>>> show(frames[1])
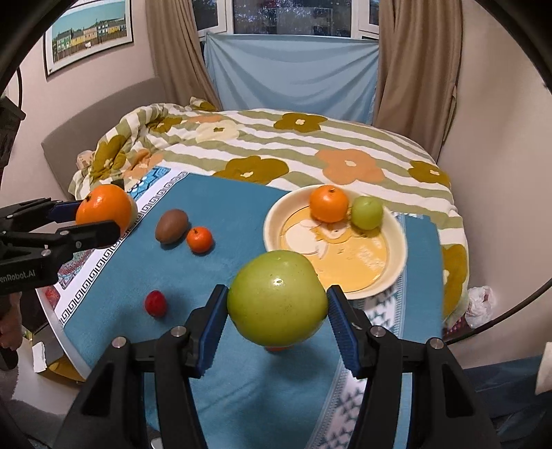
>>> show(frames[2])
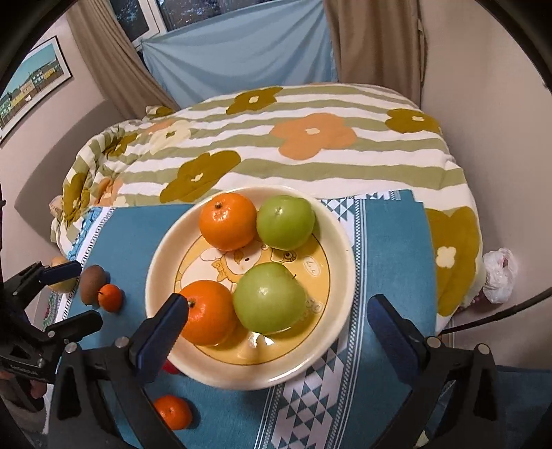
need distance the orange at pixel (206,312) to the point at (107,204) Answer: 968 millimetres
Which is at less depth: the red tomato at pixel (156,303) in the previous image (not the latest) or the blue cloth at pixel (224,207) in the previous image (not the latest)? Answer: the red tomato
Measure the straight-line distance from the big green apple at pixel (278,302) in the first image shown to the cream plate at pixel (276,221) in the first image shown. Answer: 215 millimetres
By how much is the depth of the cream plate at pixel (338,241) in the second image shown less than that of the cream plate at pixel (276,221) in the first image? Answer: 127 millimetres
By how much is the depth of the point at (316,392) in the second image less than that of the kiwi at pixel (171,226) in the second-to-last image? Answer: 158 millimetres
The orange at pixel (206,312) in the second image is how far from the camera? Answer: 144 millimetres
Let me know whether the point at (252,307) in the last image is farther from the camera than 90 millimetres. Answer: yep
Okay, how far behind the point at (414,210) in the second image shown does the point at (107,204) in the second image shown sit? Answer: 544 millimetres
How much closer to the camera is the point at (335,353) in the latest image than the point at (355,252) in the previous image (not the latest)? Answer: 133 millimetres
